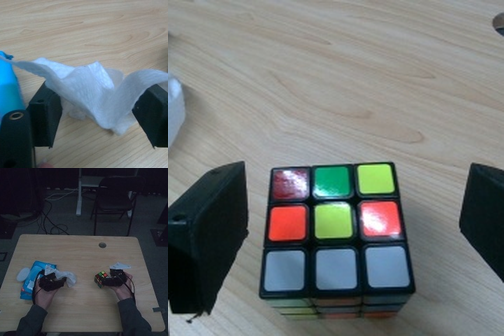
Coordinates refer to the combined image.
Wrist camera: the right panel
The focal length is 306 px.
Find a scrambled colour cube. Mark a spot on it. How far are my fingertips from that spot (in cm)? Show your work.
Where the fingertips would meet: at (348, 185), depth ≈ 11.2 cm
Scrambled colour cube: at (336, 224), depth ≈ 11.8 cm
Forward = object depth − fingertip depth = 11.8 − 11.2 = 0.6 cm
Right of the fingertips ≈ -0.4 cm
Down from the fingertips ≈ 1.6 cm
Straight-line distance = √(forward² + right² + down²) = √(0.6² + (-0.4)² + 1.6²) = 1.8 cm
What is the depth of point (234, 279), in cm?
16.5
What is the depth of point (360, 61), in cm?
26.1
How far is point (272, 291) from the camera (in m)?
0.11
